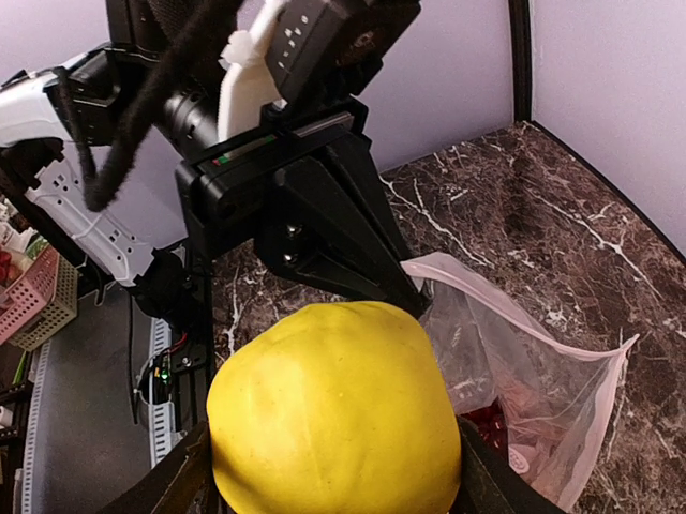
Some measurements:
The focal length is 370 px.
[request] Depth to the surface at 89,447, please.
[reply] Looking through the camera, the surface at 89,447 is about 0.464 meters away.
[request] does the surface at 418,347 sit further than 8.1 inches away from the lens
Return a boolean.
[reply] False
